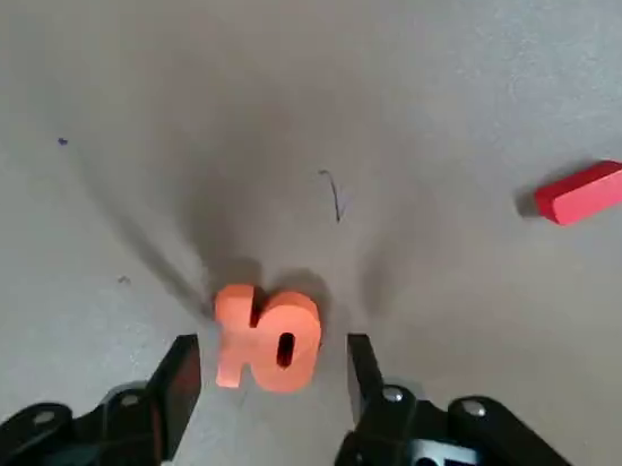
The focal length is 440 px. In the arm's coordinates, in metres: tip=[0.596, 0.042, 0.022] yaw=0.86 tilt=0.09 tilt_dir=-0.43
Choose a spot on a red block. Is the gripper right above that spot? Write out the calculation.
Red block: at (568, 200)
Going straight down, the gripper lands at: (276, 342)
Error right in the image ≈ 0.105 m
Error up in the image ≈ 0.052 m
Image right, in the arm's axes = (cos(yaw), sin(yaw)) = (cos(0.86), sin(0.86)) = (0.652, 0.758)
Image up, in the arm's axes = (-sin(yaw), cos(yaw)) = (-0.758, 0.652)
Move = error right · image right + error up · image up = 0.105 · (0.652, 0.758) + 0.052 · (-0.758, 0.652) = (0.029, 0.113) m
New position = tip + move = (0.596, 0.042) + (0.029, 0.113) = (0.625, 0.155) m
Distance to move = √(0.029² + 0.113²) = 0.117 m
Lined up (within 0.02 m)? 0.117 ≥ 0.02, so no
